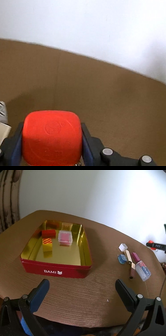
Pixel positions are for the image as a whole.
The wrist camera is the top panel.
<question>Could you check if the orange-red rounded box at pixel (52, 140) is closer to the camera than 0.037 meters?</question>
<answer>No</answer>
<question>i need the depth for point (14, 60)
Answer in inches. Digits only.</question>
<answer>13.8</answer>
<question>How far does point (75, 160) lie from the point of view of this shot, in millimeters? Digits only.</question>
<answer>90</answer>
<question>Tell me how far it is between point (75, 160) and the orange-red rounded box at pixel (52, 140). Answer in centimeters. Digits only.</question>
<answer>2.4</answer>
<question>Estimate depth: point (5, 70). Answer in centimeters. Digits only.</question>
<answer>31.7</answer>
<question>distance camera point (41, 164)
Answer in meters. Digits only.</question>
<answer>0.083</answer>
